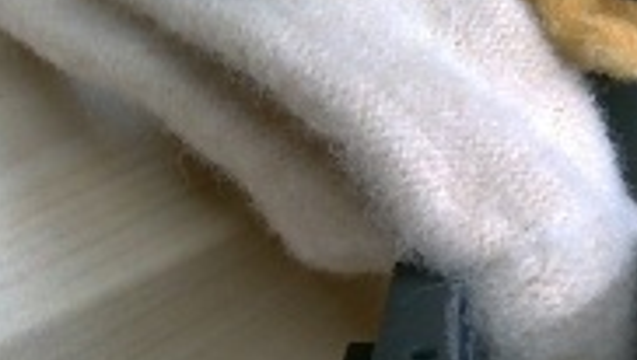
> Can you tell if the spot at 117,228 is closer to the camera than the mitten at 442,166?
No
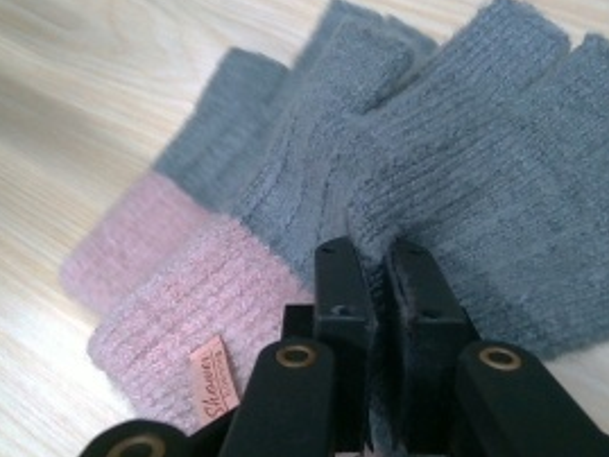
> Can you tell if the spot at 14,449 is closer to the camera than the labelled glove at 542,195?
No
